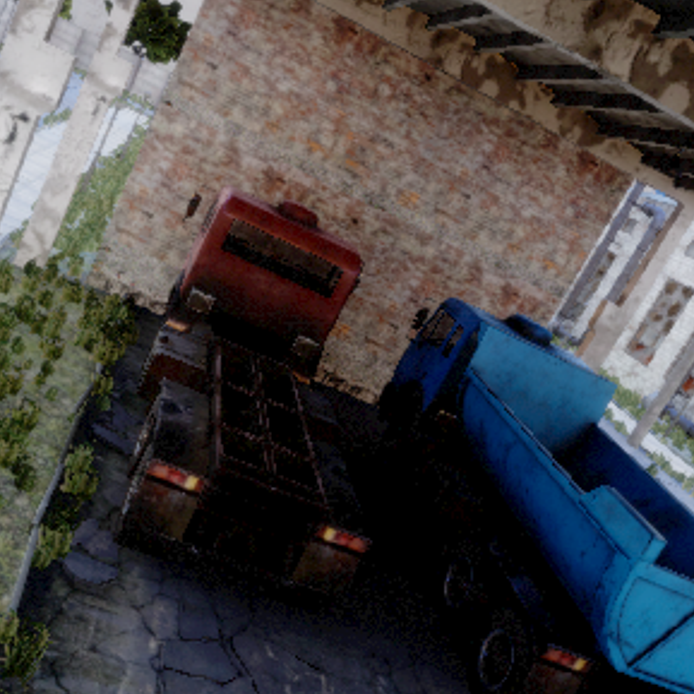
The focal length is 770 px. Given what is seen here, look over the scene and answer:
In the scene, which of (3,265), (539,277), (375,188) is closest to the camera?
(3,265)

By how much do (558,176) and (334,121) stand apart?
5431 millimetres

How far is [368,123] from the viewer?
17.1 metres

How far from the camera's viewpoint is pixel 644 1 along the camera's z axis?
959 centimetres

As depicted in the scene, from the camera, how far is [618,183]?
1857 cm

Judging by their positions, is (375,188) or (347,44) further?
(375,188)

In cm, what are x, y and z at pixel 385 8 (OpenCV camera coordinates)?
(72, -679, 1543)

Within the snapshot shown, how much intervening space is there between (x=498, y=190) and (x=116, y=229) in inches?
347

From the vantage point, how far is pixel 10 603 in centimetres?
724

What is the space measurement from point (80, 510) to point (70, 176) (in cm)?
878

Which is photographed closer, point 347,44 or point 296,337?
point 296,337

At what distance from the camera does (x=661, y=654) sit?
29.0 feet

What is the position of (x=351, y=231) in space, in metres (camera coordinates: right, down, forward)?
(0.06, -2.69, 17.87)

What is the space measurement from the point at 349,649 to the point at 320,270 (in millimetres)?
10161

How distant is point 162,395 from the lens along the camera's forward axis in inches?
396

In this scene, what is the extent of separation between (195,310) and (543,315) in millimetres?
9406

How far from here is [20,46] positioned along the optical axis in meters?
8.56

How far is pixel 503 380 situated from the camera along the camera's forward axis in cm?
1377

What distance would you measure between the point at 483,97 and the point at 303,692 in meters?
13.4

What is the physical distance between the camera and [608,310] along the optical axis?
61.7 ft

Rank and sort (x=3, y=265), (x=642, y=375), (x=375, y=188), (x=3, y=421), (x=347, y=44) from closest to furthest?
(x=3, y=421), (x=3, y=265), (x=347, y=44), (x=375, y=188), (x=642, y=375)

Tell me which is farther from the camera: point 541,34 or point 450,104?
point 450,104

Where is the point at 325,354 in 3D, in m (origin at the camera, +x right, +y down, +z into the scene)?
(-0.58, 0.17, 18.79)
